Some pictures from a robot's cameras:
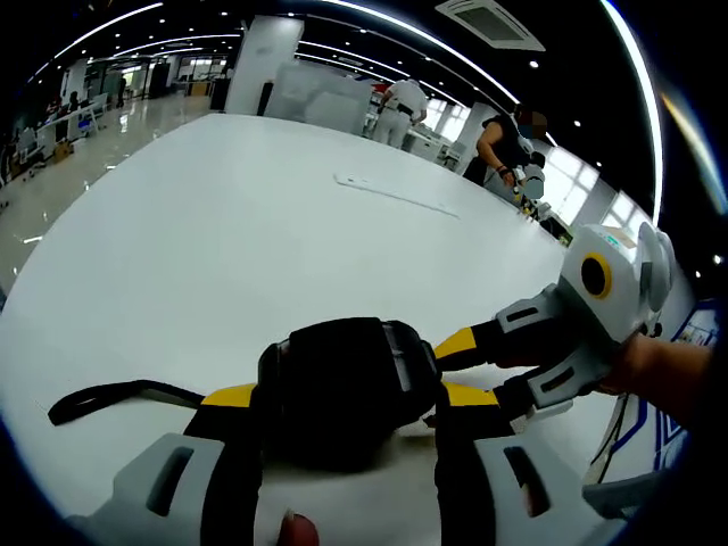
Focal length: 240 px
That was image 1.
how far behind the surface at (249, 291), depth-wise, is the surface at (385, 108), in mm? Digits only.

1991

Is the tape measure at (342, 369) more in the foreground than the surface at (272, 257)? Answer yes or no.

yes

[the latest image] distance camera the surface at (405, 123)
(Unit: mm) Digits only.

2251

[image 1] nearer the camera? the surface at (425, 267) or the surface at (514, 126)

surface at (425, 267)

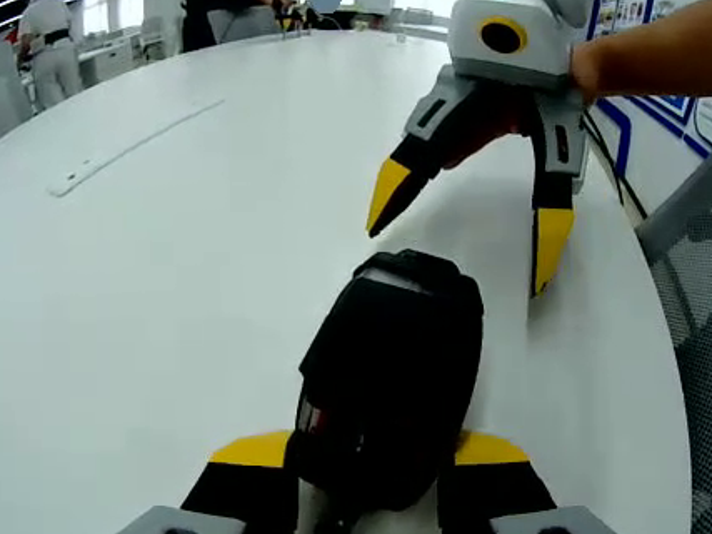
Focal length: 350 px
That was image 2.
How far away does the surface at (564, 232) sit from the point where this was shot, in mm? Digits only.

178

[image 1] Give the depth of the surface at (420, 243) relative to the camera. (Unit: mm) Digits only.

358

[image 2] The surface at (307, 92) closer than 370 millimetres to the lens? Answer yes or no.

no

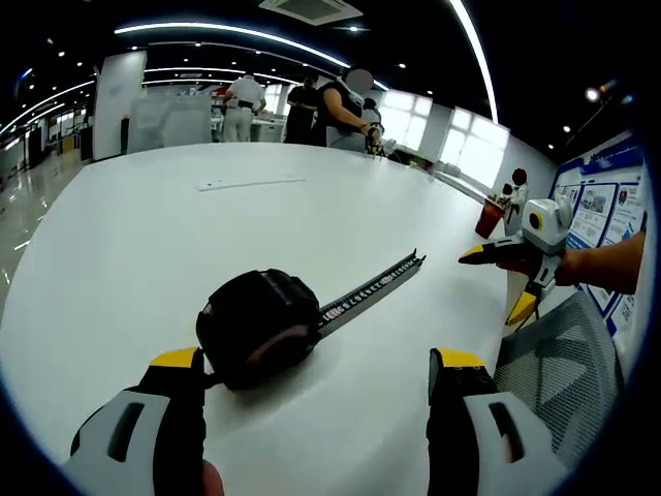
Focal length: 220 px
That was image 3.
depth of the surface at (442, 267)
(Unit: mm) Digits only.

381

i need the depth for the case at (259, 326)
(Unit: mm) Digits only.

106

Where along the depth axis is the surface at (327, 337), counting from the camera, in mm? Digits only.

205

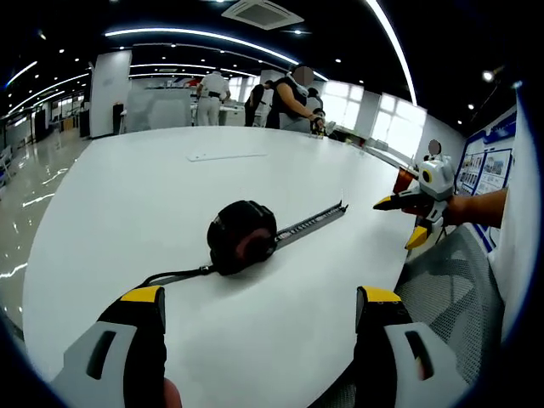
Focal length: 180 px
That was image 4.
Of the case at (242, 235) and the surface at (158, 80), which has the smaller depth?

case at (242, 235)

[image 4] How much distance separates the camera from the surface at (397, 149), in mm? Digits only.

4110

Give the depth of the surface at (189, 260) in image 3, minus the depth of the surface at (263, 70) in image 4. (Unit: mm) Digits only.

-4958

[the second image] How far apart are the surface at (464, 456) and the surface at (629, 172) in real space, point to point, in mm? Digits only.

3032

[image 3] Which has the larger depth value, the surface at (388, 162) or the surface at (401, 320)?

surface at (388, 162)

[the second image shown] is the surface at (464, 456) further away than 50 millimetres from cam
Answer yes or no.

yes

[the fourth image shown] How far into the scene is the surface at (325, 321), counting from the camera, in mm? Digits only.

185

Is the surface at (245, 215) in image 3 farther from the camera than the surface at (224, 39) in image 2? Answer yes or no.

no

